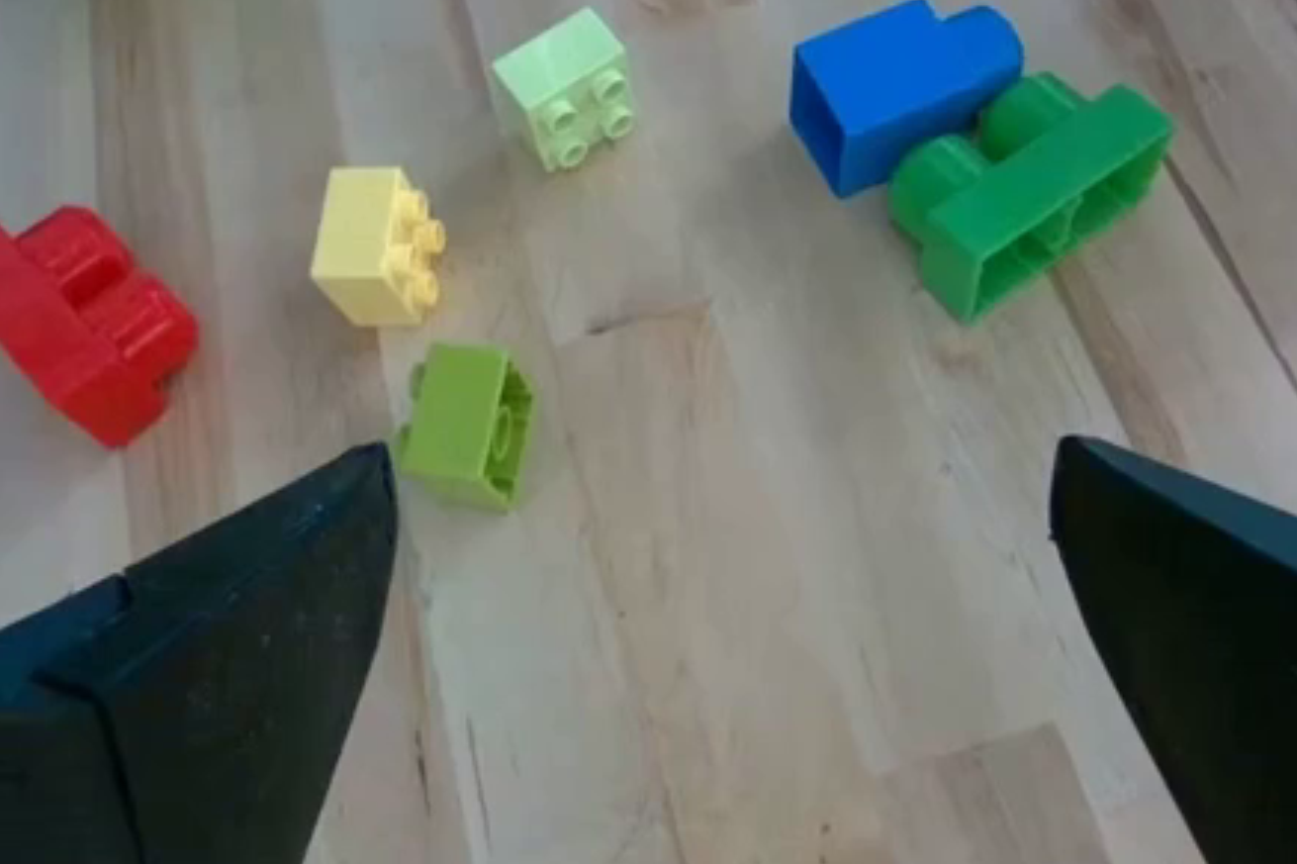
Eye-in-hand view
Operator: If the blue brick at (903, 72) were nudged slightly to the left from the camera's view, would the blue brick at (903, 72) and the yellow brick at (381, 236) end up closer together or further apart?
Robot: closer together
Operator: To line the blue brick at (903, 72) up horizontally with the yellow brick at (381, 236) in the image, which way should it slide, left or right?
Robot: left
